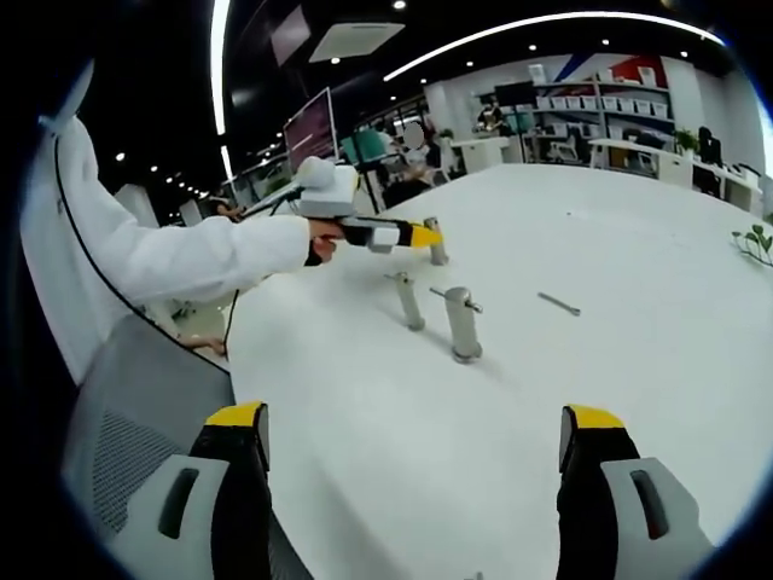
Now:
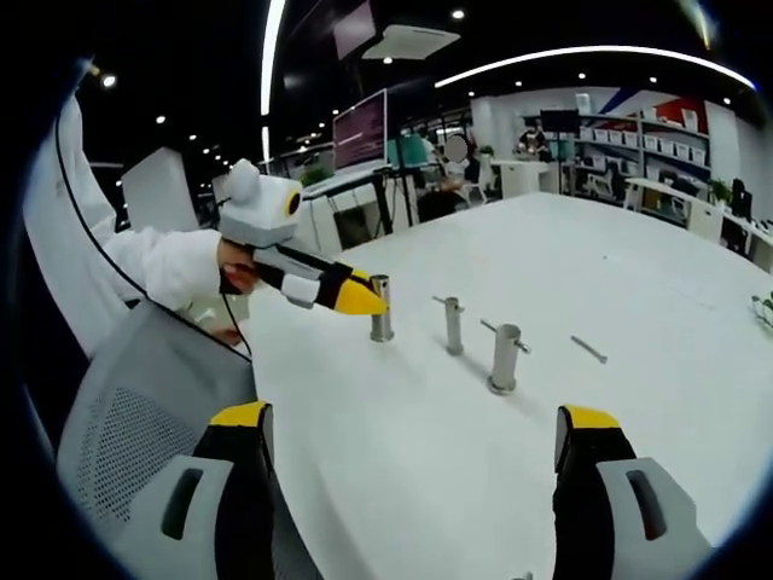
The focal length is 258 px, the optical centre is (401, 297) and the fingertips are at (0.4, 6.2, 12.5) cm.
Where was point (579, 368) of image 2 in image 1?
[549, 325]
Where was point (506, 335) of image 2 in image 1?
[457, 298]
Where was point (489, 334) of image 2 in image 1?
[440, 300]
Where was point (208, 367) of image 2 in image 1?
[190, 383]
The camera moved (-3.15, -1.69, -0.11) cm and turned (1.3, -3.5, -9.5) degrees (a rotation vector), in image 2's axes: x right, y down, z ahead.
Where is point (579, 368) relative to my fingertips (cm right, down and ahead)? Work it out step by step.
In image 1: (549, 325)
Lens distortion: too large to triangulate
Estimated depth ≈ 20.3 cm
Right of the camera ≈ 17.5 cm
Down from the camera ≈ 7.1 cm
Offset = (right, down, depth) - fingertips = (17.5, 7.1, 20.3) - (0.4, 6.2, 12.5) = (17.1, 0.9, 7.8) cm
Would the fingertips close on that exact spot? no
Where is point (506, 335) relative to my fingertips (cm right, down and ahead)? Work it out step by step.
In image 1: (457, 298)
Lens distortion: too large to triangulate
Estimated depth ≈ 18.0 cm
Right of the camera ≈ 7.8 cm
Down from the camera ≈ 2.9 cm
Offset = (right, down, depth) - fingertips = (7.8, 2.9, 18.0) - (0.4, 6.2, 12.5) = (7.4, -3.3, 5.5) cm
Would the fingertips close on that exact spot? no
